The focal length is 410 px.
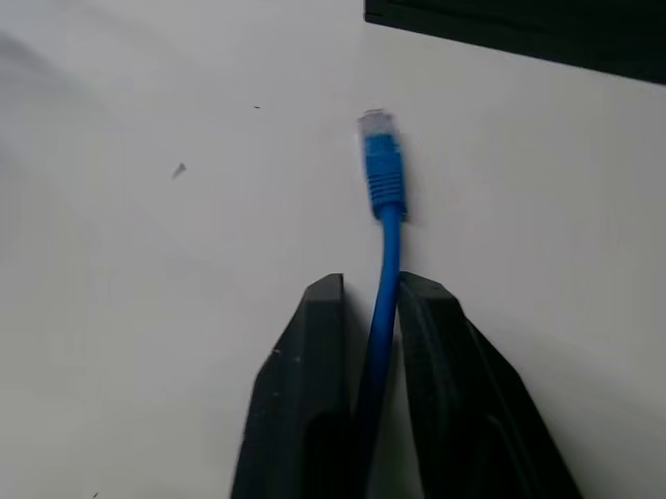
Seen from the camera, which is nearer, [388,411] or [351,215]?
[388,411]

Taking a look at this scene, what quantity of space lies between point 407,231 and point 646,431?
0.233 feet

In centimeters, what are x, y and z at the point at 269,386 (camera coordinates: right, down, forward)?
(-0.9, 2.2, 6.7)

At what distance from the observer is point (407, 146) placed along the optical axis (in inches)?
5.31

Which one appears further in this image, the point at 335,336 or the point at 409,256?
the point at 409,256

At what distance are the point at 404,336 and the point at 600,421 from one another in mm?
50

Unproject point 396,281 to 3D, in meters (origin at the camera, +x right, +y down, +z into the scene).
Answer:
(0.016, 0.007, 0.094)

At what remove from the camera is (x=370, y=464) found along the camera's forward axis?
81mm

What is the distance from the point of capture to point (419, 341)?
0.240 feet

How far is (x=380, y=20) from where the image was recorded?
17.2cm

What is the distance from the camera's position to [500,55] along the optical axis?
0.16 metres

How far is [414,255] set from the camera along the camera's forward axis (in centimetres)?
11.2

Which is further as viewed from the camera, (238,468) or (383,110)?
(383,110)

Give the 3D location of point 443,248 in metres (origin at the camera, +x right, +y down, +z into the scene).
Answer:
(0.032, 0.000, 0.113)

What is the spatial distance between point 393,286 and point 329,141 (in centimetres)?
6.6

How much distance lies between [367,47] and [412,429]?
150mm

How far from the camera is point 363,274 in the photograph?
0.11 meters

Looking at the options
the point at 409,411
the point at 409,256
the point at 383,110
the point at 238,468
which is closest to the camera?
the point at 238,468

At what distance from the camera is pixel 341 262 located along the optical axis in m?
0.11

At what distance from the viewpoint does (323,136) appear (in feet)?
0.46

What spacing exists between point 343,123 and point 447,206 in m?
0.05

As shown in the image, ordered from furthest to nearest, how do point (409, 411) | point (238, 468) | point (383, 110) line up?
point (383, 110) → point (409, 411) → point (238, 468)
